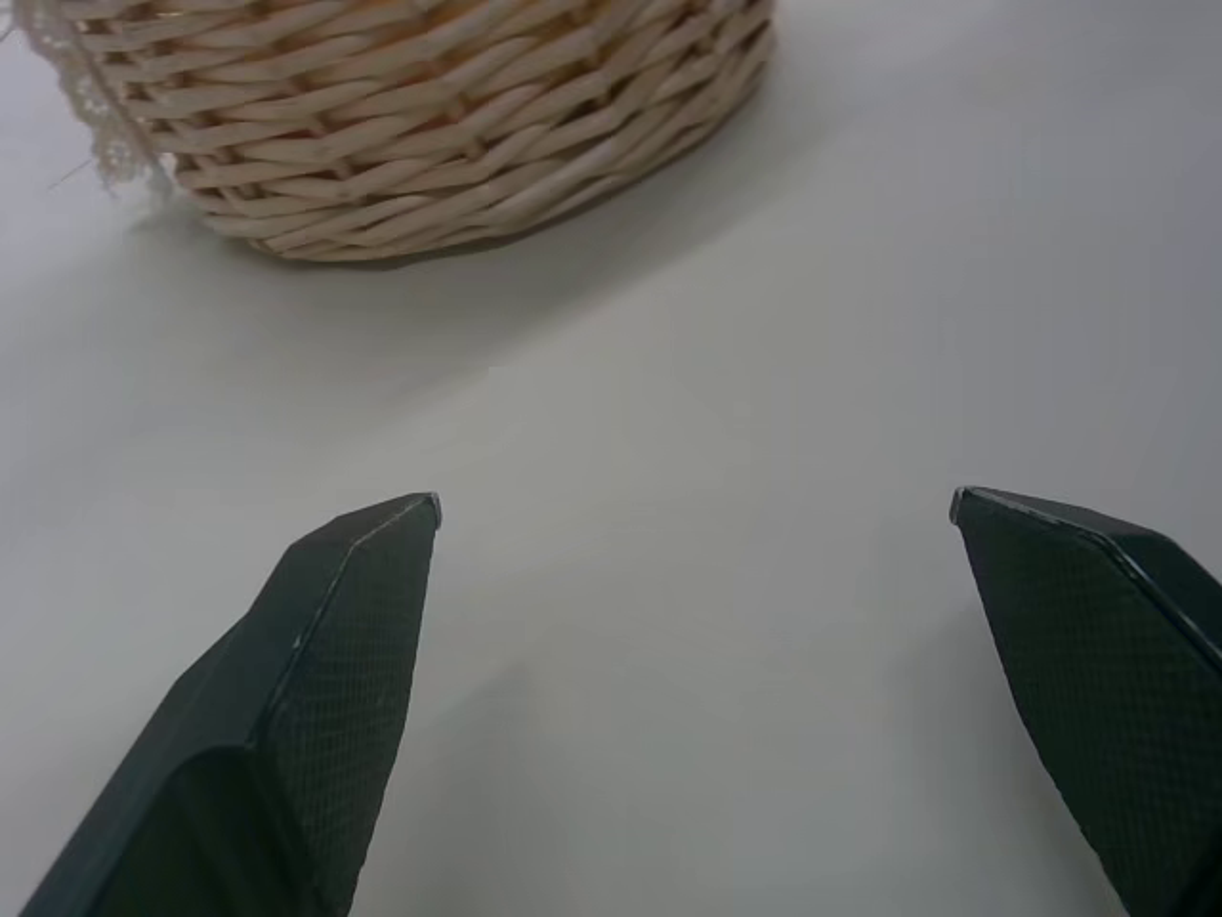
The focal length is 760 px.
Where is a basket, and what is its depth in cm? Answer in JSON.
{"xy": [333, 128], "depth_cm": 18.0}
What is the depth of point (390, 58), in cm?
16.4
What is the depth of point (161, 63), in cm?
17.8
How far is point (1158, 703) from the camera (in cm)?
6.5
